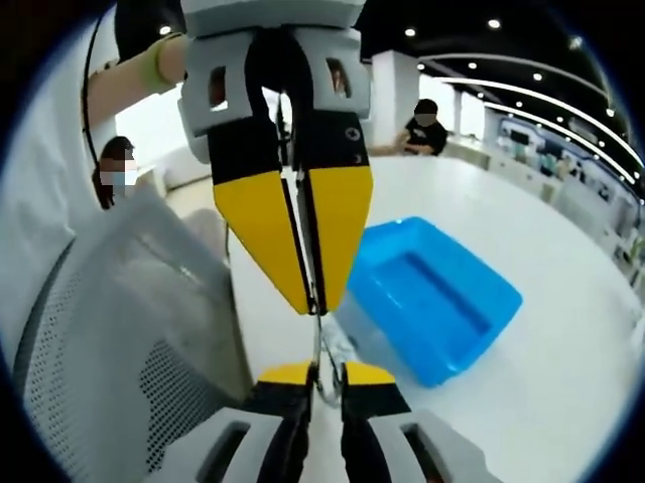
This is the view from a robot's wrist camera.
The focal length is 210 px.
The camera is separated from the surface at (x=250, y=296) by 0.22 meters.
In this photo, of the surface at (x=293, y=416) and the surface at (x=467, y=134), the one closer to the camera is the surface at (x=293, y=416).
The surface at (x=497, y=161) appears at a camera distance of 1.75 meters.
